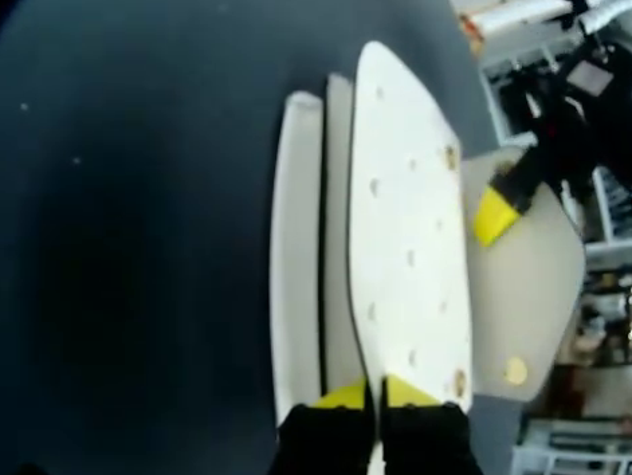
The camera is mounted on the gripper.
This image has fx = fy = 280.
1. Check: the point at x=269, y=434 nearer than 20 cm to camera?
Yes.
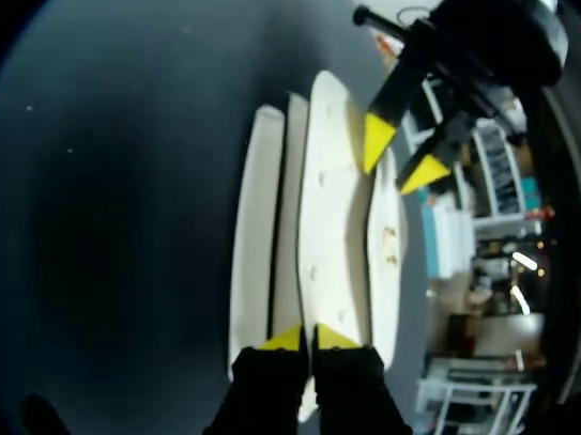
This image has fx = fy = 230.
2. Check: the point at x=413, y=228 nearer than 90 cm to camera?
Yes.
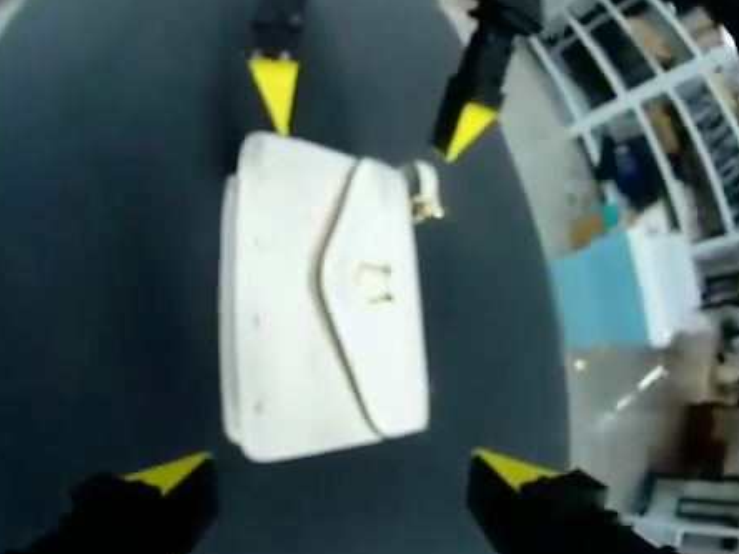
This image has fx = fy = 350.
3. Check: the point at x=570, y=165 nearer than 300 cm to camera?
Yes.
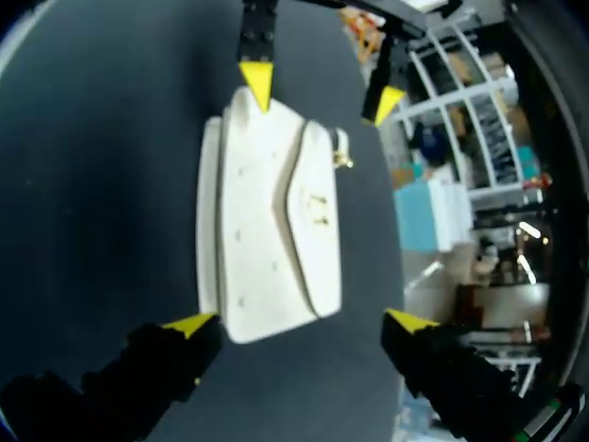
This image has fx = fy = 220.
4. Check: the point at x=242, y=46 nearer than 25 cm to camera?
Yes.
